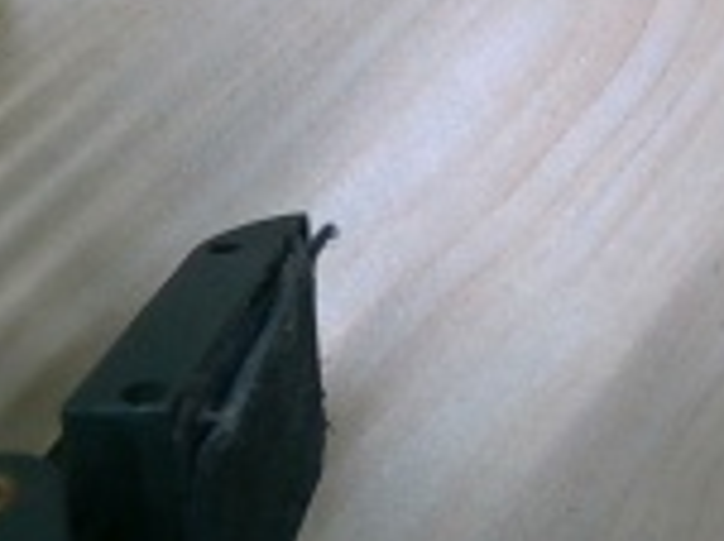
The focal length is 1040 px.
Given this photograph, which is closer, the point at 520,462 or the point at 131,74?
the point at 520,462

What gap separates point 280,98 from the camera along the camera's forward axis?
133 mm

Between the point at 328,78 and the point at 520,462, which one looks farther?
the point at 328,78

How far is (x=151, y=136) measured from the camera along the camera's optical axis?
5.14 inches

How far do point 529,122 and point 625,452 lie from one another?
0.043m

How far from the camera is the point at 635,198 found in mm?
126

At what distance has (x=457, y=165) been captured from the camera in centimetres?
12.8

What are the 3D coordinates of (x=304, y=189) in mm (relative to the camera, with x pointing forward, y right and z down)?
(127, -6, -10)

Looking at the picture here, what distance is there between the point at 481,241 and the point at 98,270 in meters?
0.044

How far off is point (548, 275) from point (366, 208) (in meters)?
0.023

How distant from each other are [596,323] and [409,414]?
2.4cm

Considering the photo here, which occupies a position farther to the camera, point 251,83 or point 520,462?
point 251,83

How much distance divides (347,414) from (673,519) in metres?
0.037

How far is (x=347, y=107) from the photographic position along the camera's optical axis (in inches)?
5.19

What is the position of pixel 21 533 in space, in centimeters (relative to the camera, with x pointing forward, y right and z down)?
(6.4, -1.9, 1.5)

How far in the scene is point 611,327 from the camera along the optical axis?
0.391ft

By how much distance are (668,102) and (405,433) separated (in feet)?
0.181

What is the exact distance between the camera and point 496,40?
13.5 cm

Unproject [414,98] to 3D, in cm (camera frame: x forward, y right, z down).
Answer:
(13.2, 0.7, -2.2)

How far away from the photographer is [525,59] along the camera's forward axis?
13.4cm

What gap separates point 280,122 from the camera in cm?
13.1
